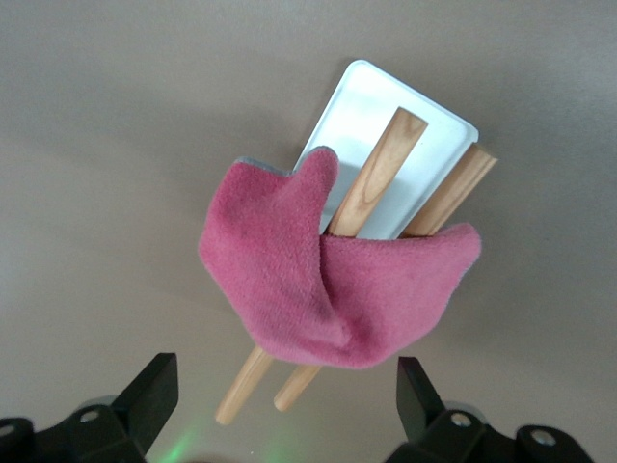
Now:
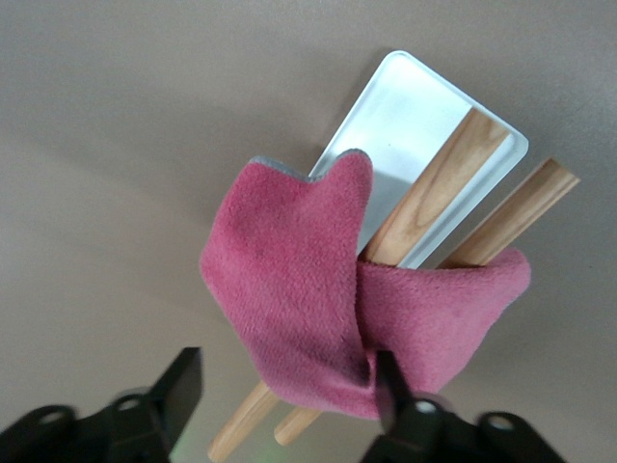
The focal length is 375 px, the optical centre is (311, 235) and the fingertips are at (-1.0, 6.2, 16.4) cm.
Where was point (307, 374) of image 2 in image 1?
[287, 329]
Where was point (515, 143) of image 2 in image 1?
[467, 132]
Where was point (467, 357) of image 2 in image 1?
[433, 318]
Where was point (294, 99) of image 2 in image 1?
[274, 106]
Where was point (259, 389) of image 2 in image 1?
[254, 352]
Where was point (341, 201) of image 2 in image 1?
[307, 187]
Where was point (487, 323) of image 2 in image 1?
[448, 288]
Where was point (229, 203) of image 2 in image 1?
[219, 196]
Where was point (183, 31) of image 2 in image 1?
[175, 53]
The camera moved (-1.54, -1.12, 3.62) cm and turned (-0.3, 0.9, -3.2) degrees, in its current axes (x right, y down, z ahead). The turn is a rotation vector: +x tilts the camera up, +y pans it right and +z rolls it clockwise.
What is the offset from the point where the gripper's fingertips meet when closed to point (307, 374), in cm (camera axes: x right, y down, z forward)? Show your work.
Match in image 1: (287, 329)
Lens distortion: small
With the camera's turn undone = (287, 329) rotated by (0.3, -0.9, 3.2) degrees = (276, 325)
Disparity in y = 325 − 374 = -49 px
Pixels from centre = 325 − 235 = 90 px
Depth = (focal length × move down − pixels from centre × move ahead) ÷ disparity = (375 × (-1.12) − 90 × 3.62) ÷ (-49) = (-420 − 325.8) ÷ (-49) = -745.8 ÷ (-49) = 15.2 cm
Right of the camera = (x − centre x) × depth ÷ focal length = (307 − 311) × 15.2 ÷ 375 = -0.2 cm
Down from the camera = (y − centre y) × depth ÷ focal length = (374 − 235) × 15.2 ÷ 375 = 5.6 cm
From the fingertips = (right, down, depth) − fingertips = (-0.2, 5.6, 15.2) − (-1.0, 6.2, 16.4) = (0.8, -0.6, -1.2) cm
Is that point where the fingertips would close? yes
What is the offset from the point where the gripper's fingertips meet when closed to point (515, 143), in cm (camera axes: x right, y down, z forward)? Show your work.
Match in image 1: (467, 132)
Lens distortion: small
With the camera's turn undone = (467, 132) rotated by (0.3, -0.9, 3.2) degrees = (466, 139)
Disparity in x = 466 − 515 = -49 px
Pixels from centre = 466 − 311 = 155 px
Depth = (focal length × move right − pixels from centre × move ahead) ÷ disparity = (375 × (-1.54) − 155 × 3.62) ÷ (-49) = (-577.5 − 561.1) ÷ (-49) = -1138.6 ÷ (-49) = 23.2 cm
Right of the camera = (x − centre x) × depth ÷ focal length = (515 − 311) × 23.2 ÷ 375 = 12.6 cm
Down from the camera = (y − centre y) × depth ÷ focal length = (143 − 235) × 23.2 ÷ 375 = -5.7 cm
From the fingertips = (right, down, depth) − fingertips = (12.6, -5.7, 23.2) − (-1.0, 6.2, 16.4) = (13.6, -11.9, 6.8) cm
Is that point where the fingertips would close? no
